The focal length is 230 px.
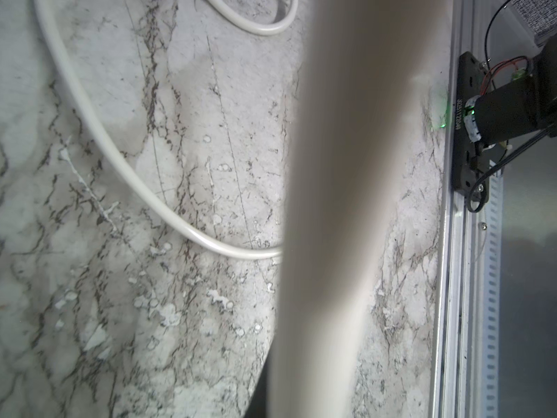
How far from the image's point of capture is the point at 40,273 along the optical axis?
12.5 centimetres

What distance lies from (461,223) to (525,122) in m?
0.123

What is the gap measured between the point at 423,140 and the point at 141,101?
289mm

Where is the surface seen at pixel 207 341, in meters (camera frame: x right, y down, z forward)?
(-0.046, 0.082, 0.154)

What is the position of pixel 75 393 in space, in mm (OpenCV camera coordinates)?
(-107, 91, 125)

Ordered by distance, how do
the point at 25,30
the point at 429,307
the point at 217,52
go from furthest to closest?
the point at 429,307 → the point at 217,52 → the point at 25,30

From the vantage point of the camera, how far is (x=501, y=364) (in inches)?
11.58

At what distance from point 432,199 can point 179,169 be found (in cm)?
27.4

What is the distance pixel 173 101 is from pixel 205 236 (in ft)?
0.294

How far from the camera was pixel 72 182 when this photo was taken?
135 millimetres

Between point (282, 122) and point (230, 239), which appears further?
point (282, 122)

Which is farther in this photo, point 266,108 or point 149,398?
point 266,108

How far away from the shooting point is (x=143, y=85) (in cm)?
15.6

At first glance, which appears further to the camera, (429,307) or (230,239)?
(429,307)

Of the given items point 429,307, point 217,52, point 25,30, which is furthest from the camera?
point 429,307

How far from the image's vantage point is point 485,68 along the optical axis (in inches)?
14.04

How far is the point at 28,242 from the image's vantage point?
0.124 metres

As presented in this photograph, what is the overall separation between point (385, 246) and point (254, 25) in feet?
0.715

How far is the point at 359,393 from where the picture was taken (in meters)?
0.198

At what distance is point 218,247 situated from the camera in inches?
5.95

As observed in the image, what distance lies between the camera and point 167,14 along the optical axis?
0.167 meters

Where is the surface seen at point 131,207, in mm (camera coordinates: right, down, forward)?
(-89, -1, 145)

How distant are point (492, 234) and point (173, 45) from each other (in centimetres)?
42.7
